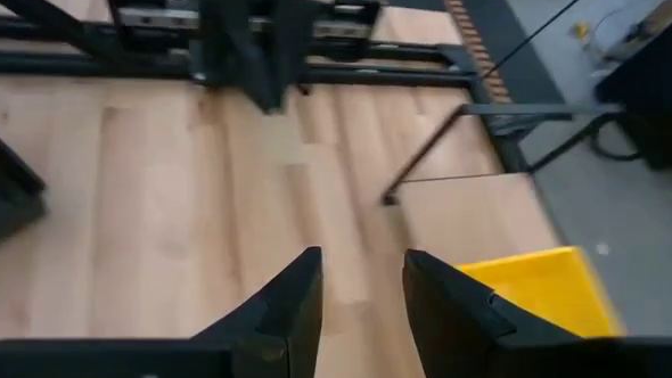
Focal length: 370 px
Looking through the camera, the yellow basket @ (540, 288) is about 15.1in away.
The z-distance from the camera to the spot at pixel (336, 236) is 16.9in.
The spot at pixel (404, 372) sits 14.9in from the camera.
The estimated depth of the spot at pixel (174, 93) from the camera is 18.1in.
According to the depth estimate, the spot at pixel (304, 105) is 20.0in from the camera.
